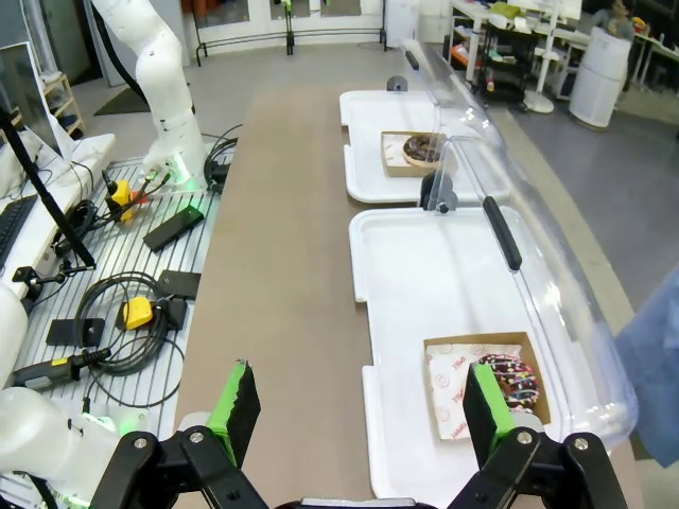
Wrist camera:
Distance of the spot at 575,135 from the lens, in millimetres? 2576 millimetres
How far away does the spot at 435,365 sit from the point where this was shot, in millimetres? 462 millimetres
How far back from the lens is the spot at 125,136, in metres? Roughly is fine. 2.64 metres
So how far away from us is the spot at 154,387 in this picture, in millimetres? 605 millimetres
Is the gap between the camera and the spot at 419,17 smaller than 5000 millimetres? yes
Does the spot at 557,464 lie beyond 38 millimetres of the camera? yes
